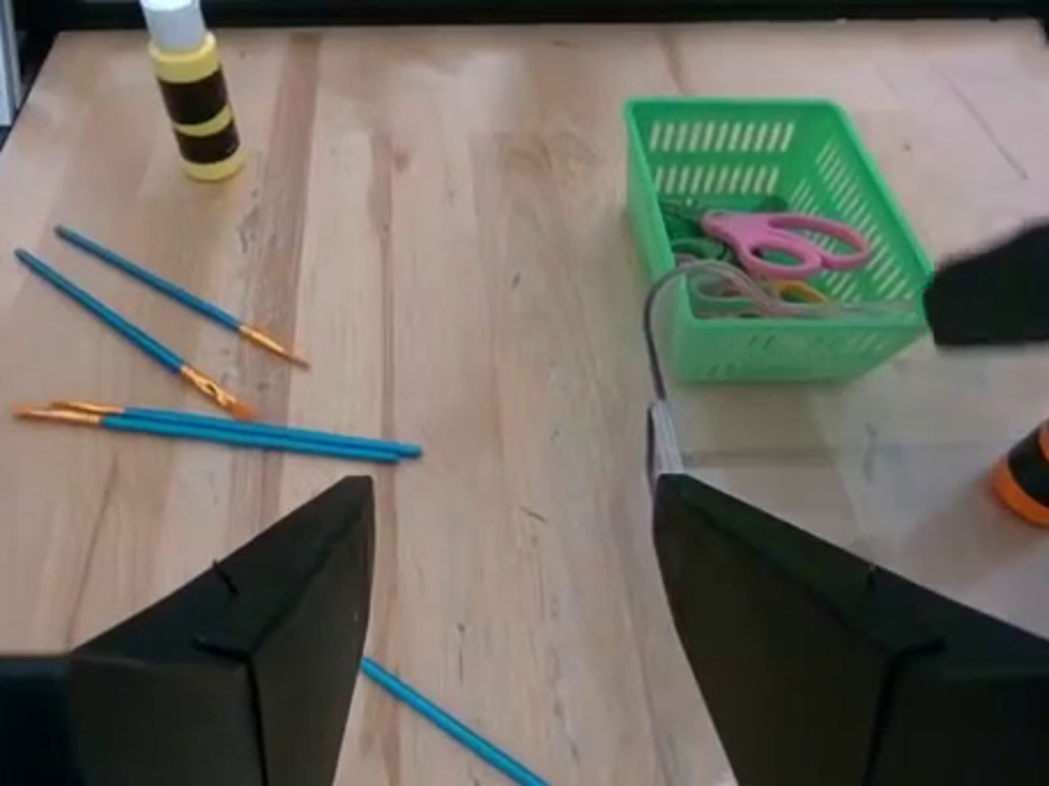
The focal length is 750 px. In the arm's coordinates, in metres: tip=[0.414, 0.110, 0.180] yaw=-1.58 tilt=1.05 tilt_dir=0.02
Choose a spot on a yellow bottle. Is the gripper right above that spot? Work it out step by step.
Yellow bottle: pixel (187, 86)
Where the gripper would land: (492, 774)
Error right in the picture ≈ -0.146 m
Error up in the picture ≈ 0.299 m
Picture right, in the arm's axes = (cos(yaw), sin(yaw)) = (cos(-1.58), sin(-1.58)) = (-0.009, -1.000)
Picture up, in the arm's axes = (-sin(yaw), cos(yaw)) = (1.000, -0.009)
Move = error right × picture right + error up × picture up = -0.146 × (-0.009, -1.000) + 0.299 × (1.000, -0.009) = (0.300, 0.143) m
Goal = tip + move = (0.414, 0.110) + (0.300, 0.143) = (0.714, 0.253) m
Length of the move = √(0.300² + 0.143²) = 0.332 m
Lined up (within 0.02 m)? 0.332 ≥ 0.02, so no
